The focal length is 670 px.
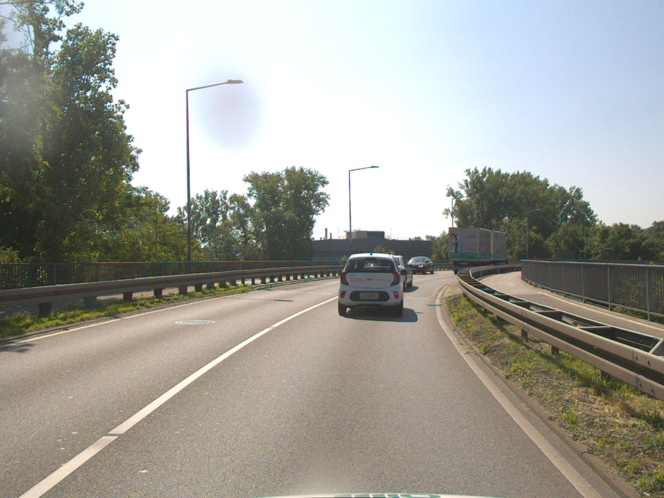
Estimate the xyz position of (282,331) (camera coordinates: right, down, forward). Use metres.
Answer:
(-0.92, 1.46, 12.49)

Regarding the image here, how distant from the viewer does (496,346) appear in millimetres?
9774

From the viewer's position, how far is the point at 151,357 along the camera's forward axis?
9.37 meters

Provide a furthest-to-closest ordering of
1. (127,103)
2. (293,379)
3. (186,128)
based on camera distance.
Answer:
(186,128)
(127,103)
(293,379)

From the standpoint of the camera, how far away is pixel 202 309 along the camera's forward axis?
17.0m

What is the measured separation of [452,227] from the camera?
5397cm

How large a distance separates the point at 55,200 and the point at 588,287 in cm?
1534

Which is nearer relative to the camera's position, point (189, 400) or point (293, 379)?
point (189, 400)

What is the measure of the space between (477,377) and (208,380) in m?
3.24

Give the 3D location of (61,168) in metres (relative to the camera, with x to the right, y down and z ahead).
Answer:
(-7.90, -2.23, 19.77)

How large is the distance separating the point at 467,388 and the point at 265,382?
7.49 feet

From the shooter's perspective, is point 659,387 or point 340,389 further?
point 340,389

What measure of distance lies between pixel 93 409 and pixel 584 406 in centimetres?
454

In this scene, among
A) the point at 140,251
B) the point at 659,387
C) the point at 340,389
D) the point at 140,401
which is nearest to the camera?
the point at 659,387

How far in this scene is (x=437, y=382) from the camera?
793cm

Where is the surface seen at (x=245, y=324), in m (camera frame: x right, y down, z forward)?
(-1.74, 1.46, 13.59)

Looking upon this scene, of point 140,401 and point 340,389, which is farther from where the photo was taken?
point 340,389

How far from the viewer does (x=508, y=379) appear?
7.86m

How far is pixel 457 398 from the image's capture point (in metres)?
6.96

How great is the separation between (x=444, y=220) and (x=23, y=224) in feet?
119

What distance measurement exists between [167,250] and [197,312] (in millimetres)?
15756

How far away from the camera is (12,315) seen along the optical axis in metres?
13.1

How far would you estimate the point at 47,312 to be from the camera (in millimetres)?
13845
